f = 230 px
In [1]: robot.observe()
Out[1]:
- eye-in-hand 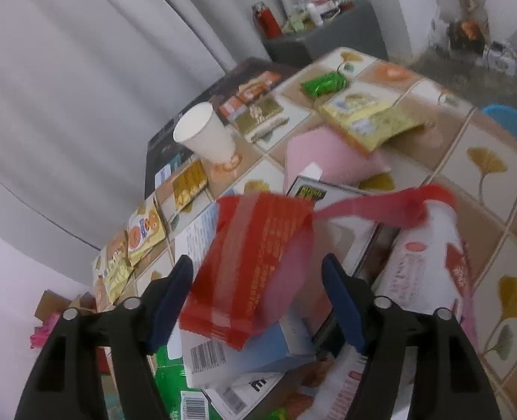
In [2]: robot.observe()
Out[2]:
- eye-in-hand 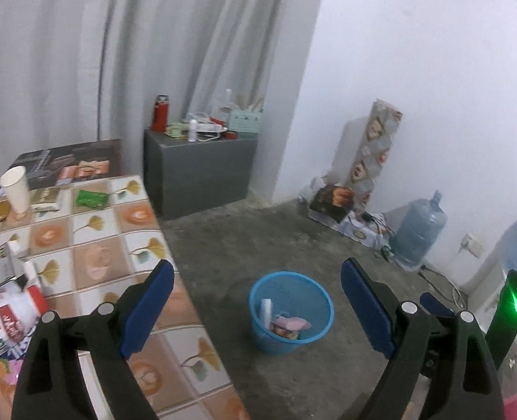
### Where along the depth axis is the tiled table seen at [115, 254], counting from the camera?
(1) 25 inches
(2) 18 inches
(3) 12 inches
(3)

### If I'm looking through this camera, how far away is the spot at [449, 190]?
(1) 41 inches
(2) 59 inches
(1)

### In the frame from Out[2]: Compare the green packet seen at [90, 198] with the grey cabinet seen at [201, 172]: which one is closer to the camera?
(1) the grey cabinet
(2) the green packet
(2)

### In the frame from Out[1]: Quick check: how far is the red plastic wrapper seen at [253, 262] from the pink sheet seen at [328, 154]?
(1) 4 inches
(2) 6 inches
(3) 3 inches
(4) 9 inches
(2)

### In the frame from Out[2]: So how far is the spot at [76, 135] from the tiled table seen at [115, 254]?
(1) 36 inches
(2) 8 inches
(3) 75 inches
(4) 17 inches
(1)

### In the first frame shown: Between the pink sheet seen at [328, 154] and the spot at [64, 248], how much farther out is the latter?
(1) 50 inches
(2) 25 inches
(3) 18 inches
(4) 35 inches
(2)

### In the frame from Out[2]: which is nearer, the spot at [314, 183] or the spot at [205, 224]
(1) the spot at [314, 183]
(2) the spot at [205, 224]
(2)

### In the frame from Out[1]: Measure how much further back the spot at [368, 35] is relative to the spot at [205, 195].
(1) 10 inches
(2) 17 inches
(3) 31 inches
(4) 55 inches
(2)

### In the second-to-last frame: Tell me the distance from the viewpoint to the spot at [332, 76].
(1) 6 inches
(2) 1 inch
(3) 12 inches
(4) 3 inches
(3)

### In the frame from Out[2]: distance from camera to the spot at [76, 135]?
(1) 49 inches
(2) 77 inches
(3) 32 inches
(3)

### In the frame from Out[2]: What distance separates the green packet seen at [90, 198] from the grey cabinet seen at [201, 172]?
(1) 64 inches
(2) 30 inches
(2)

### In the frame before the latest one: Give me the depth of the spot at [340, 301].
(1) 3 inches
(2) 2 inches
(1)

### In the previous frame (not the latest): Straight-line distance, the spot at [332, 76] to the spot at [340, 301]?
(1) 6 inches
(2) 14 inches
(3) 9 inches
(2)

